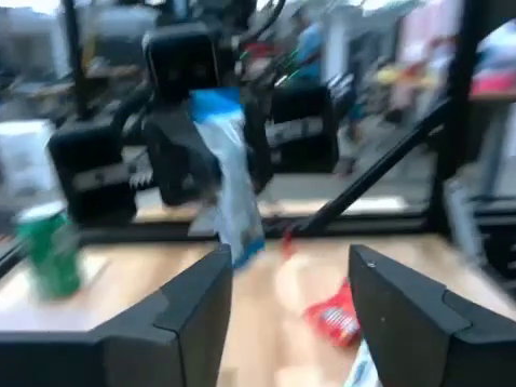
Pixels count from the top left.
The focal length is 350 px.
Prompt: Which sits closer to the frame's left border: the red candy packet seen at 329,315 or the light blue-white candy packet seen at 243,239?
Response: the light blue-white candy packet

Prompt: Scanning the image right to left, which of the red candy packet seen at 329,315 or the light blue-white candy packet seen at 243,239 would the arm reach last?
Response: the light blue-white candy packet

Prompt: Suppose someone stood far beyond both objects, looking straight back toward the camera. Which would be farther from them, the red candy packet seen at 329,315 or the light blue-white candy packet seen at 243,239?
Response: the light blue-white candy packet

